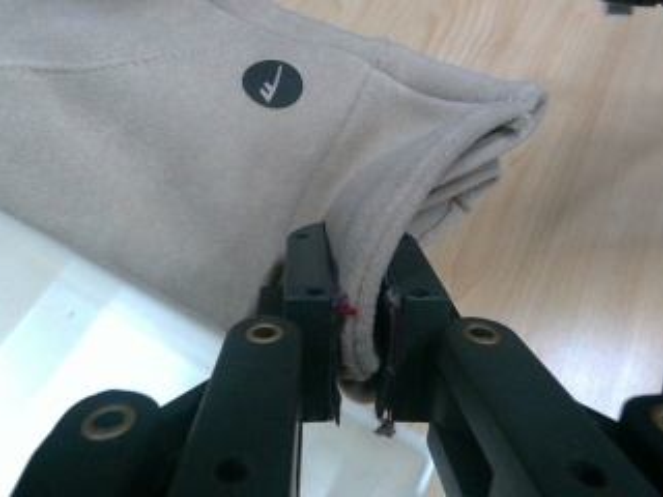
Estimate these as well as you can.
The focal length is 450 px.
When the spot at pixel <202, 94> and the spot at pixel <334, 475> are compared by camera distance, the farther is the spot at pixel <334, 475>.
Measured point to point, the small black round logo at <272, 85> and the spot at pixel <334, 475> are 8 inches apart.
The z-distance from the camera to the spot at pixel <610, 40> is 16 inches.
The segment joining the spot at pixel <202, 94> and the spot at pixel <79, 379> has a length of 8 inches.
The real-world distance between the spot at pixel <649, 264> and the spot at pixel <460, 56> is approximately 9 inches.
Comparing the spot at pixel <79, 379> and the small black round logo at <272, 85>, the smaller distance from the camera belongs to the small black round logo at <272, 85>.
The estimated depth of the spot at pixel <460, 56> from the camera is 17 inches.
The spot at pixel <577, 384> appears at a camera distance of 11 inches.
